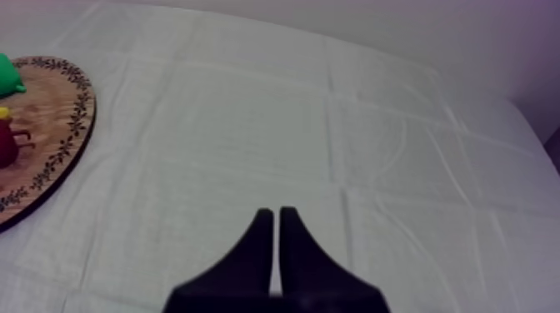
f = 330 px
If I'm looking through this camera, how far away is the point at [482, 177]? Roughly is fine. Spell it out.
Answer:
Forty-three centimetres.
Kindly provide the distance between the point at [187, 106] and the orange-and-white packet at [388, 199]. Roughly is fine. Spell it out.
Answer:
Orange-and-white packet not visible.
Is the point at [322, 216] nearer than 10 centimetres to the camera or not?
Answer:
Nope.
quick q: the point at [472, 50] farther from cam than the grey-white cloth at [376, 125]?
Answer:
Yep.
